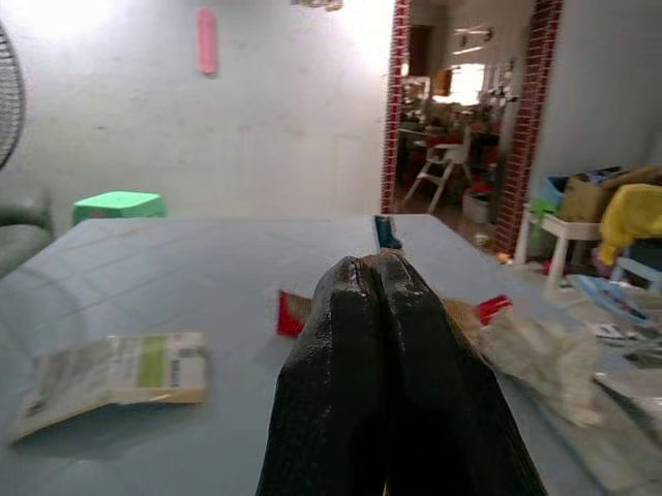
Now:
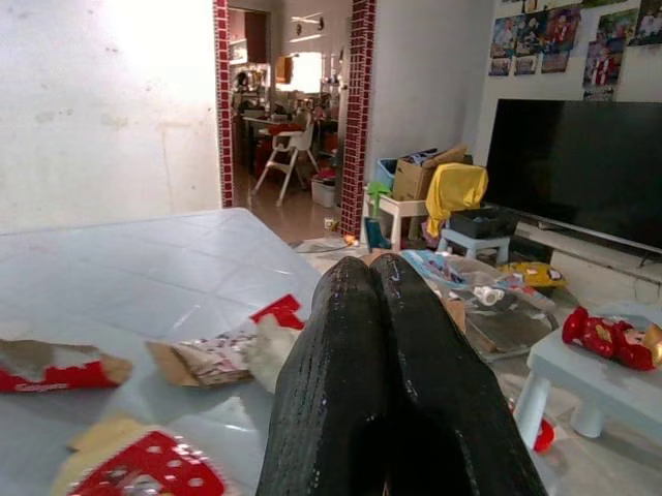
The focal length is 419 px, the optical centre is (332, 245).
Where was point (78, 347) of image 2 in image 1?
hidden
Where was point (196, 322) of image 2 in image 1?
hidden
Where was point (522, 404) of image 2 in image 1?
out of view
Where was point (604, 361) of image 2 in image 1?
out of view
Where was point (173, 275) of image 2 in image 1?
hidden
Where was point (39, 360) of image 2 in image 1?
hidden
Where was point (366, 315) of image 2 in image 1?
on the gripper
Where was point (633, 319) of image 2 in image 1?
out of view
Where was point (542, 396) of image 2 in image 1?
out of view
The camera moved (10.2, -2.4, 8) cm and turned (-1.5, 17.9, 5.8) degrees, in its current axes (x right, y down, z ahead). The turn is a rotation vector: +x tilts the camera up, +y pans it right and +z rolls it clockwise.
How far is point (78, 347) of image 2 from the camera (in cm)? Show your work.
In image 1: hidden, so can't triangulate
Depth by eye ≈ 35.8 cm
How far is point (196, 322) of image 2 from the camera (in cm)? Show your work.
In image 1: hidden, so can't triangulate
Depth by eye ≈ 49.1 cm
